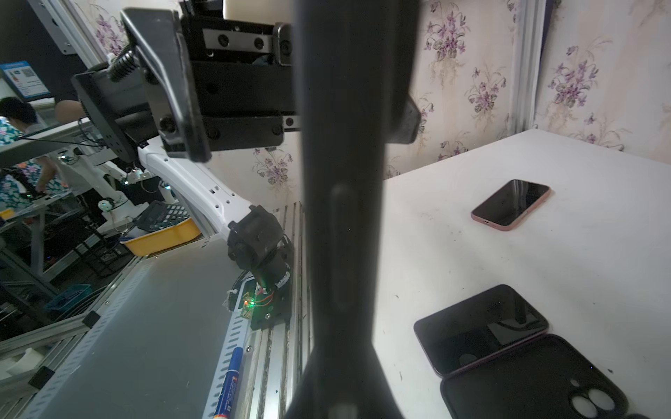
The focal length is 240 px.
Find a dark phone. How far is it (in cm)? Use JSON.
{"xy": [462, 335], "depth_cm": 29.8}
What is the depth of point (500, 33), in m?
0.625
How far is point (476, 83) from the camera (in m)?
0.677
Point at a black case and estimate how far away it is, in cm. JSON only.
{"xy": [520, 386], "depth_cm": 24.4}
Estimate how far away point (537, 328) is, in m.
0.279
